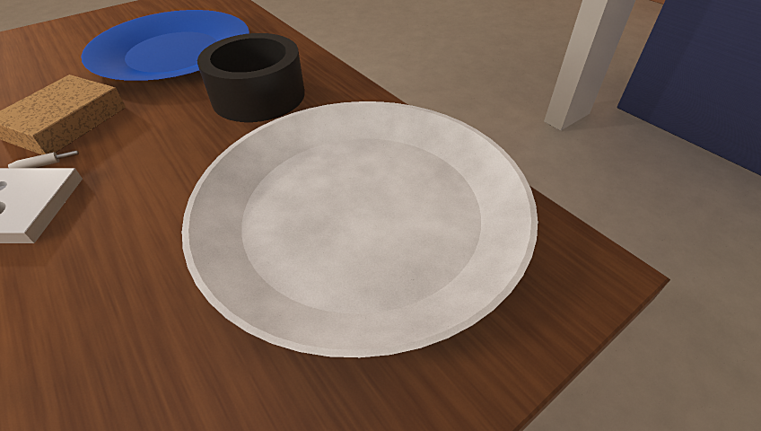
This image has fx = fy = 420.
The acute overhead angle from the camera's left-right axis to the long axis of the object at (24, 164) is 23 deg.
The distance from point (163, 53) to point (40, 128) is 196 millimetres.
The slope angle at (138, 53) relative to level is 0 deg.
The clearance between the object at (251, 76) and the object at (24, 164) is 129 millimetres.
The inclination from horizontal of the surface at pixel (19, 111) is 0 deg.
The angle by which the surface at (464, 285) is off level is 25 deg.
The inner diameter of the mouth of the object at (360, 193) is 253 millimetres.
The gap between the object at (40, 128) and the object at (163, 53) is 19 millimetres.
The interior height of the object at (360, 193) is 17 millimetres.
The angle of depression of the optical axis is 47 deg.
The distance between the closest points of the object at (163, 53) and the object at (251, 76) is 18 millimetres.
